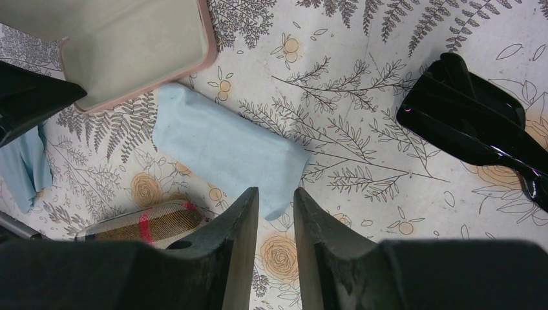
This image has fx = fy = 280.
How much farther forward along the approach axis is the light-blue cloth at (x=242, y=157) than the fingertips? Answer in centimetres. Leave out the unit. 6.4
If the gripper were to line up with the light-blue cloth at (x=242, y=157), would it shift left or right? left
